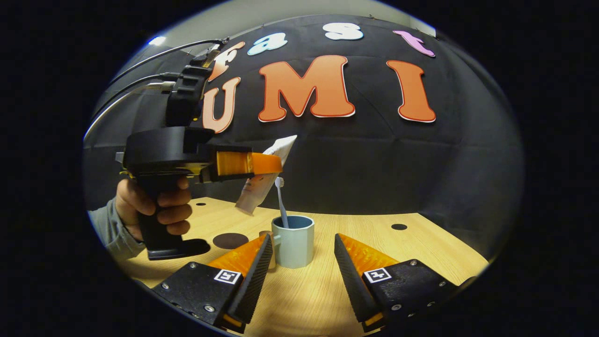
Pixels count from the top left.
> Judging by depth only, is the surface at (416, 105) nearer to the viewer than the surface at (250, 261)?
no
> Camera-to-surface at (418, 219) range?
34.8 centimeters
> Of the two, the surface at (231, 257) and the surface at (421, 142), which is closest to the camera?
the surface at (231, 257)
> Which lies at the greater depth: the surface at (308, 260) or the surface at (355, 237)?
the surface at (355, 237)
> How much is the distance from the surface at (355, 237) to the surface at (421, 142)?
39.4 centimeters
